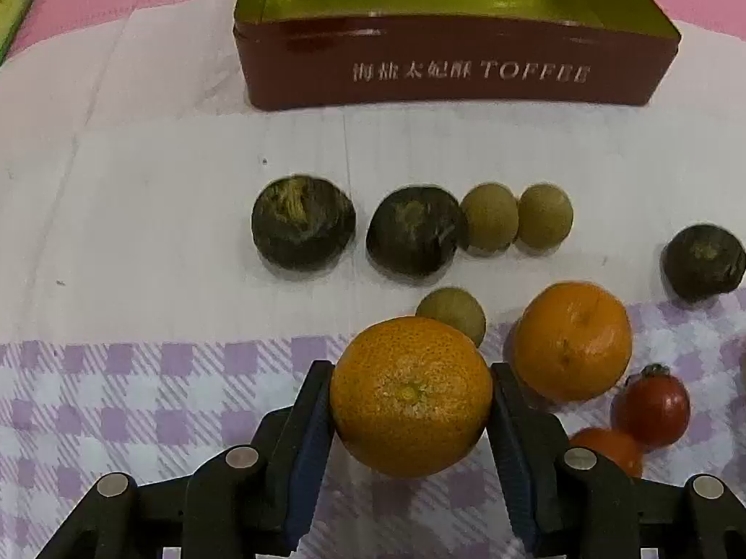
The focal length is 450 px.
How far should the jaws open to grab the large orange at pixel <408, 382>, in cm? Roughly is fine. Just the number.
4
